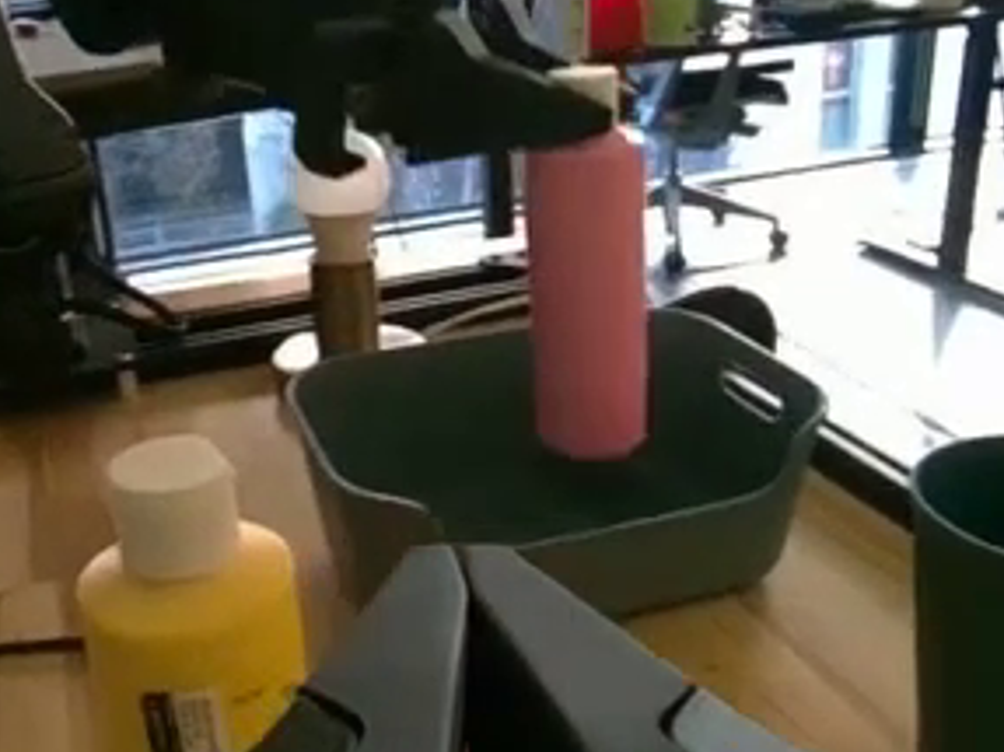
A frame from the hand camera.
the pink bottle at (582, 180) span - 0.136 metres
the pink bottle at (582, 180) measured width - 0.045 metres
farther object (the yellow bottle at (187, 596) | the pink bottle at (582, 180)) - the pink bottle
